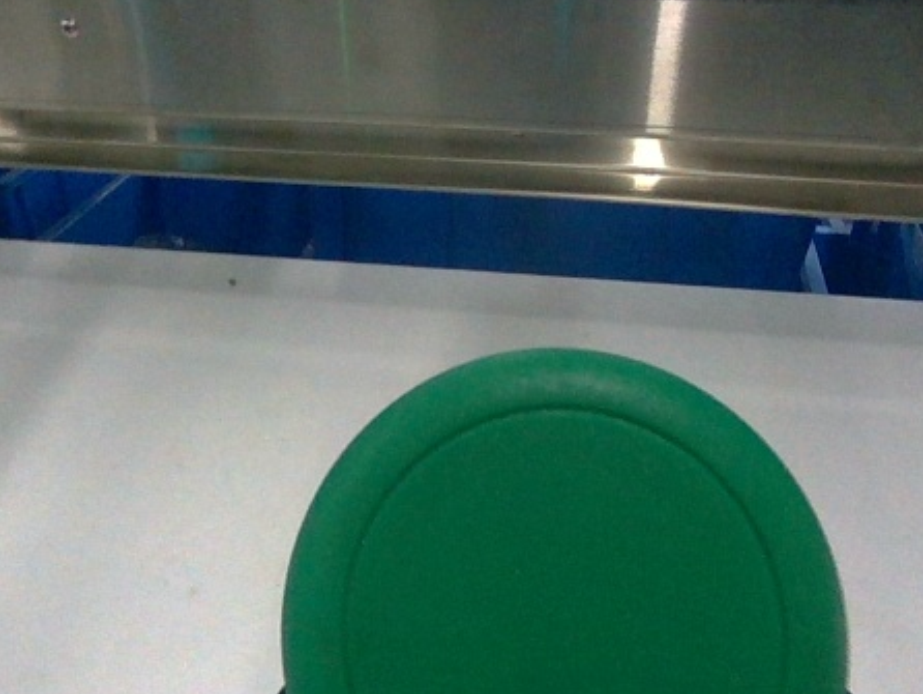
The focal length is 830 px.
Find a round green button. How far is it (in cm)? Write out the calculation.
Position in the image: (563, 614)
Edges: (286, 591), (839, 591)
Size in pixels = 839 - 286 = 553 px
True size ≈ 4.4 cm
Depth = focal length × true size / size in pixels = 830 × 4.4 / 553 = 6.6 cm
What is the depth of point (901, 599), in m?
0.324
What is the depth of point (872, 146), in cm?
34.8
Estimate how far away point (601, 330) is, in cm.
44.0
